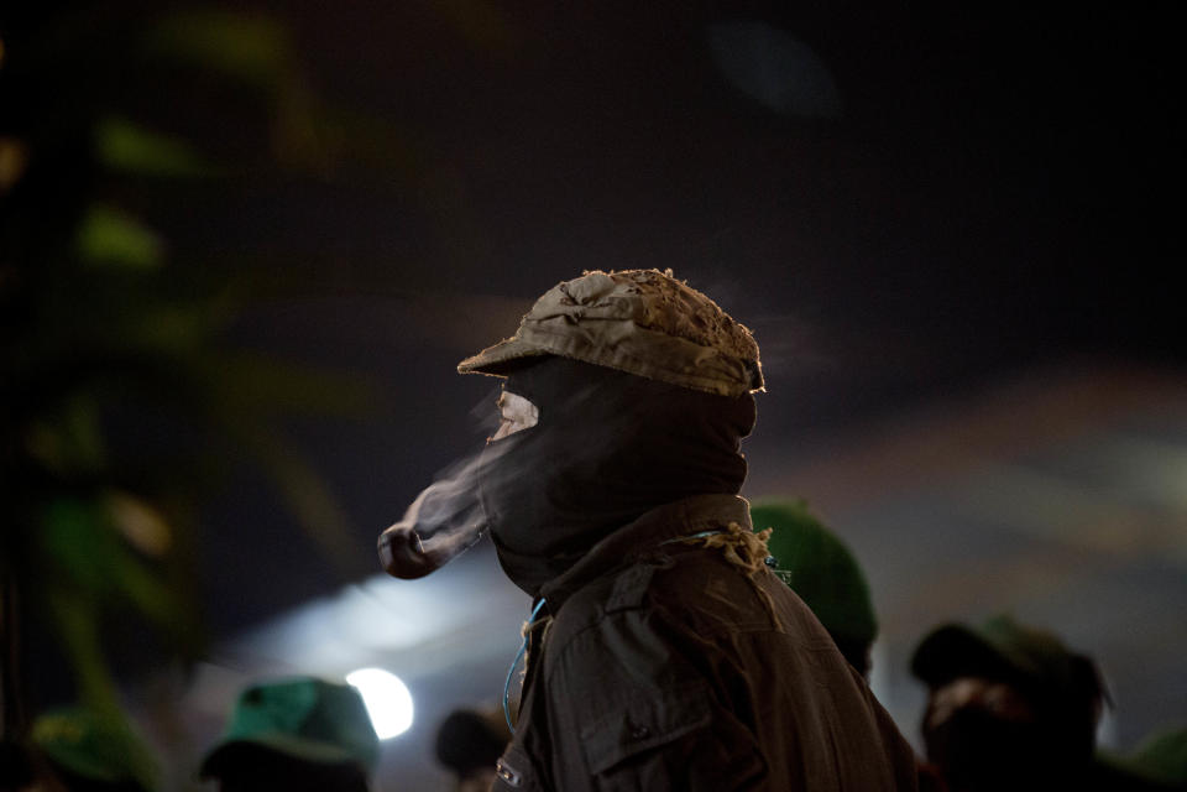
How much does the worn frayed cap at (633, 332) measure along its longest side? 0.8 ft
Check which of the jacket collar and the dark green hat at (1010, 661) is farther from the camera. the dark green hat
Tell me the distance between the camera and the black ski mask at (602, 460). 4.4 ft
